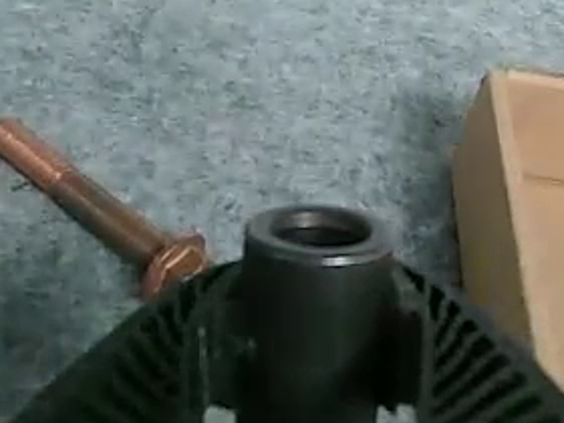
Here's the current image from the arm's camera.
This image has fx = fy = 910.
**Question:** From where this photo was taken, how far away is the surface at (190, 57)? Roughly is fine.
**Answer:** 290 millimetres

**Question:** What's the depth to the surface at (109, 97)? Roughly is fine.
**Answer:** 271 millimetres

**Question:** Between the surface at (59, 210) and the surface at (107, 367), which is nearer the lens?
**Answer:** the surface at (107, 367)

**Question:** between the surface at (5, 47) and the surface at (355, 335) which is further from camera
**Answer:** the surface at (5, 47)

